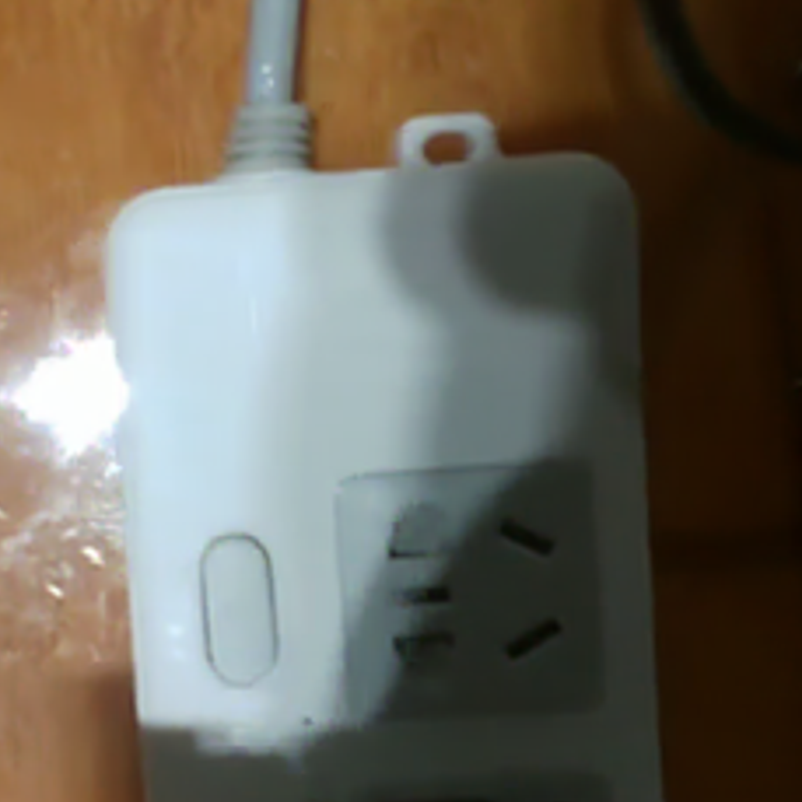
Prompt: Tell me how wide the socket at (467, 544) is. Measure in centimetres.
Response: 3 centimetres

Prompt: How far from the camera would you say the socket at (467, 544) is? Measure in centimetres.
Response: 21 centimetres

